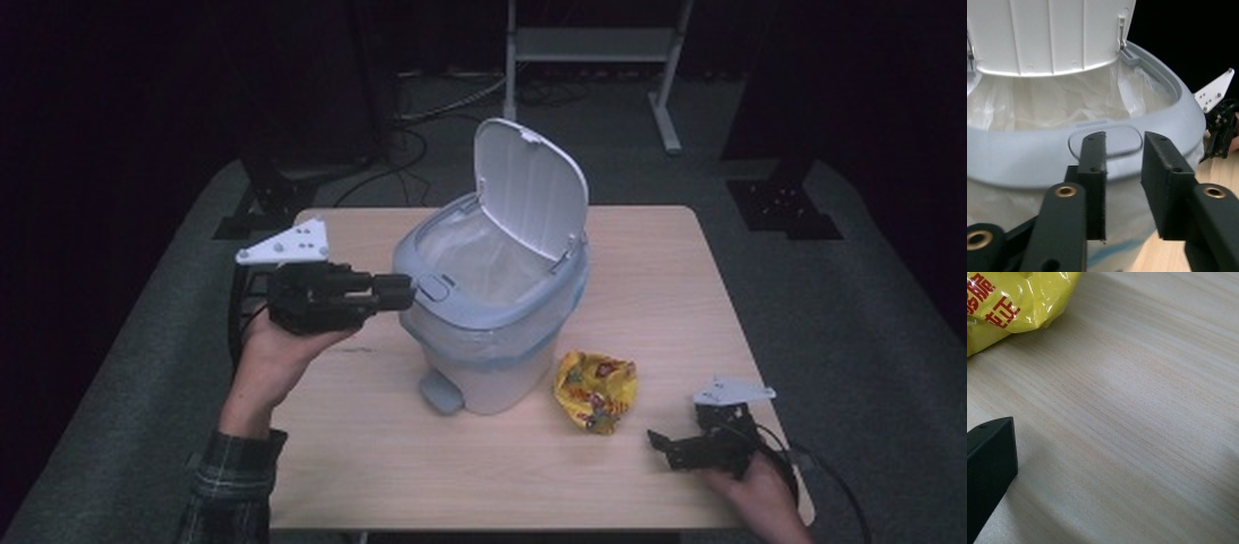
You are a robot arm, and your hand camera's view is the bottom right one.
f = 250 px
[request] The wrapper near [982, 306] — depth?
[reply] 3.7 in
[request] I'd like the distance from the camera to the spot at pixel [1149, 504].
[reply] 3.7 in
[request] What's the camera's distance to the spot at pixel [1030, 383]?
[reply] 4.6 in
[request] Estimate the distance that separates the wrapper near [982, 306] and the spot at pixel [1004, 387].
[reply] 1.4 in
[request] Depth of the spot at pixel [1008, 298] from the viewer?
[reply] 3.8 in
